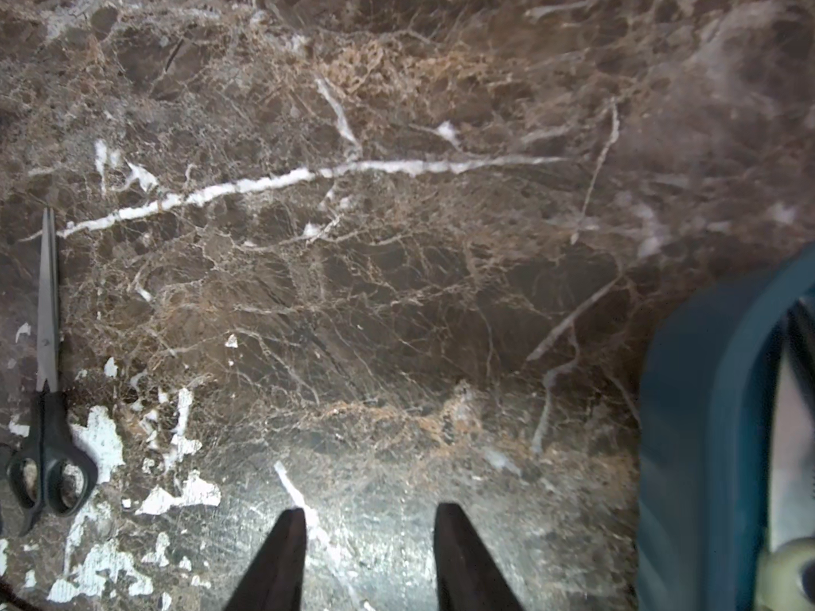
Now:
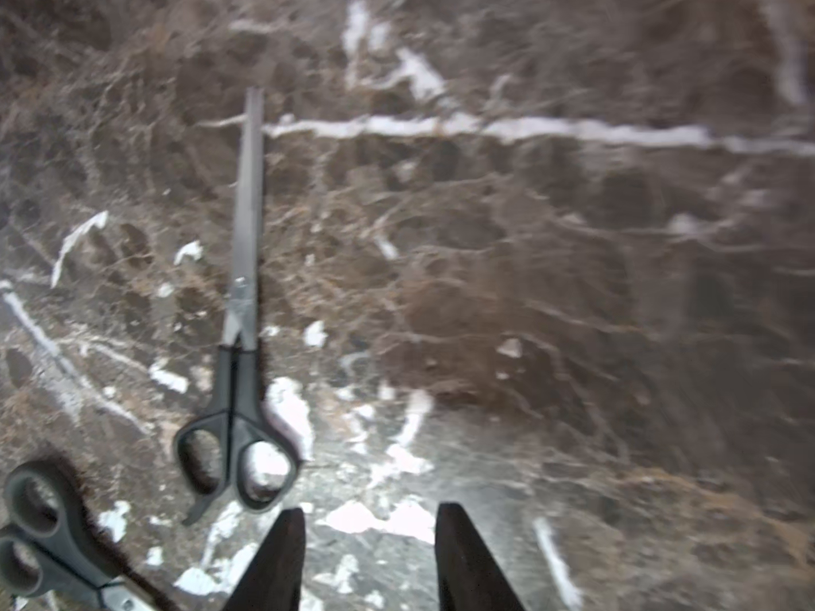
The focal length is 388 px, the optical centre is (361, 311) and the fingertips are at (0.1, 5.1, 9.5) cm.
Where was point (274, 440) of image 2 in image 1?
[71, 456]
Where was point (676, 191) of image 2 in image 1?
[302, 210]
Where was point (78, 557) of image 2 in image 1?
out of view
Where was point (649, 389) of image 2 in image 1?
[320, 346]
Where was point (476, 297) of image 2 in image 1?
[204, 312]
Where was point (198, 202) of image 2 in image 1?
[24, 294]
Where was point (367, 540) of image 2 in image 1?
[171, 516]
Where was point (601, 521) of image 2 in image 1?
[315, 452]
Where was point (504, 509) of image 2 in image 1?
[253, 462]
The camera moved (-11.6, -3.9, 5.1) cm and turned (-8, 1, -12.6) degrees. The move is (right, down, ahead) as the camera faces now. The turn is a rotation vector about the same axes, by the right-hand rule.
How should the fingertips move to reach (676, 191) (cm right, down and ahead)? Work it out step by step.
In image 1: (302, 210)
Lens distortion: small
With the camera's turn undone = (302, 210) rotated by (8, -1, 12.6) degrees = (323, 138)
Parallax in x = 323 - 676 = -353 px
Pixels from centre = 323 - 361 = -38 px
Depth = (focal length × move right - pixels from centre × move ahead) / parallax = (388 × (-11.6) - (-38) × 5.1) / (-353) = (-4500.8 - (-193.8)) / (-353) = -4307 / (-353) = 12.2 cm
Right of the camera ≈ 10.0 cm
Down from the camera ≈ -3.5 cm
Offset = (right, down, depth) - fingertips = (10.0, -3.5, 12.2) - (0.1, 5.1, 9.5) = (9.9, -8.6, 2.7) cm
If I closed now, would that point be between the fingertips? no
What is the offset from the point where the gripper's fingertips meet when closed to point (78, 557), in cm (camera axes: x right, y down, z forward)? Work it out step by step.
In image 1: out of view, so can't triangulate
Estimated depth ≈ 17.0 cm
Right of the camera ≈ -12.5 cm
Down from the camera ≈ 10.1 cm
Offset = (right, down, depth) - fingertips = (-12.5, 10.1, 17.0) - (0.1, 5.1, 9.5) = (-12.6, 5.0, 7.5) cm
If I closed now, would that point be between the fingertips? no
